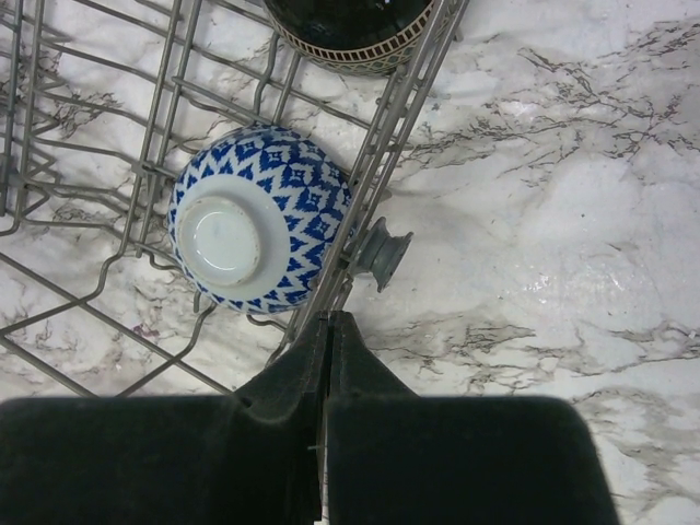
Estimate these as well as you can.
Query: Not the pixel distance, the real one: how far is point (221,266) from point (38,378)? Roughly is fine.
Result: In the real scene, point (221,266) and point (38,378) are separated by 30 cm, point to point.
Query: Which is closest to the camera between point (356,478) and point (380,208)?
Result: Comparing point (356,478) with point (380,208), the nearer to the camera is point (356,478).
Query: Point (38,378) is it farther from camera than point (221,266)? Yes or no?
Result: Yes.
Query: What's the straight distance from point (356,478) over to point (296,76)? Roughly is fine.
Result: The estimated distance from point (296,76) to point (356,478) is 26 cm.
Query: closest to cam between point (620,202) and point (497,380)?
Result: Measured from the camera, the closer of point (620,202) and point (497,380) is point (620,202).
Query: Depth estimate for point (296,76), please. Roughly is fine.
Result: The distance from the camera to point (296,76) is 25 cm.
